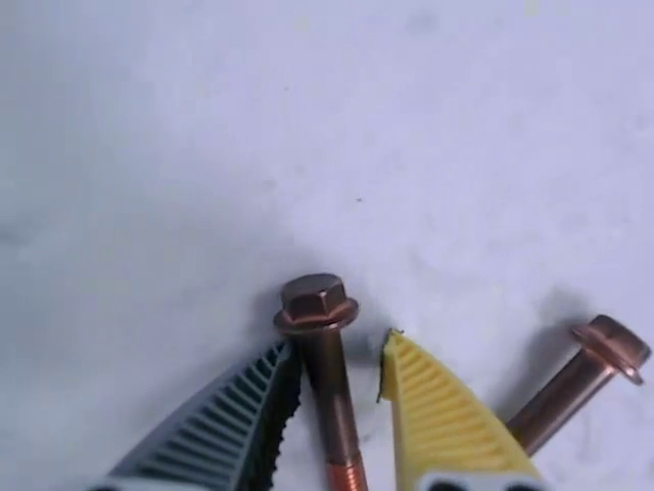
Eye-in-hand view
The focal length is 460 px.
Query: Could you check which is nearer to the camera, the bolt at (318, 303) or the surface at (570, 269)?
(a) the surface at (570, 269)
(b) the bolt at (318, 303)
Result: (b) the bolt at (318, 303)
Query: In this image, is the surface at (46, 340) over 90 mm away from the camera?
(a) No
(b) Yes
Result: (b) Yes
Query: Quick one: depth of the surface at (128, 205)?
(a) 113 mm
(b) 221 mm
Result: (a) 113 mm
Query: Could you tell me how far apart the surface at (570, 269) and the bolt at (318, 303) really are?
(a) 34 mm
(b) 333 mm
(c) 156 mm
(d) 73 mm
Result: (d) 73 mm
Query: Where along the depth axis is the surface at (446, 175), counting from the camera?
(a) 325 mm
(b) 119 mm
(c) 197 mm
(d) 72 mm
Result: (b) 119 mm
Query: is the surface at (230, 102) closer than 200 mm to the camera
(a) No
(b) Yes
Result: (b) Yes
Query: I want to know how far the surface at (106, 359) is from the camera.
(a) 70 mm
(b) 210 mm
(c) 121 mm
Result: (c) 121 mm
